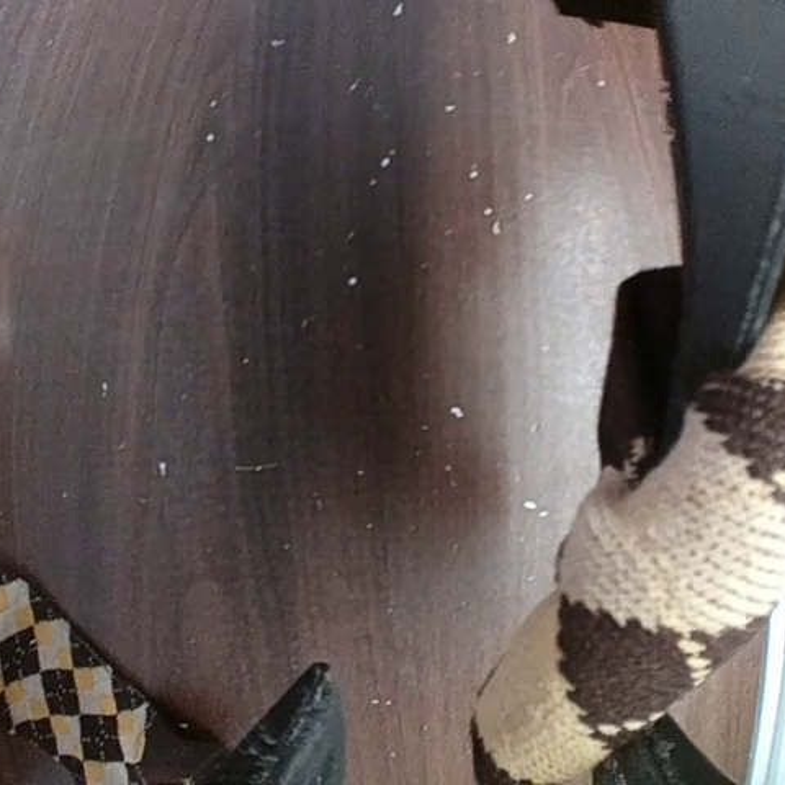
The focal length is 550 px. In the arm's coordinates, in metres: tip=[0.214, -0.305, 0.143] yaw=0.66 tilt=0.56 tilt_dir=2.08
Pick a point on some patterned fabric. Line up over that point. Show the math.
Patterned fabric: pixel (679, 555)
Going straight down, the gripper lands at: (465, 695)
Offset right in the image ~ 0.022 m
Offset up in the image ~ 0.031 m
Image right, in the arm's axes = (cos(yaw), sin(yaw)) = (cos(0.66), sin(0.66)) = (0.790, 0.613)
Image up, in the arm's axes = (-sin(yaw), cos(yaw)) = (-0.613, 0.790)
Move = offset right * image right + offset up * image up = 0.022 * (0.790, 0.613) + 0.031 * (-0.613, 0.790) = (-0.002, 0.038) m
Target = tip + move = (0.214, -0.305) + (-0.002, 0.038) = (0.212, -0.267) m
Distance to move = sqrt((-0.002)**2 + 0.038**2) = 0.038 m
Lined up to begin with (within 0.02 m)? 0.038 >= 0.02, so no
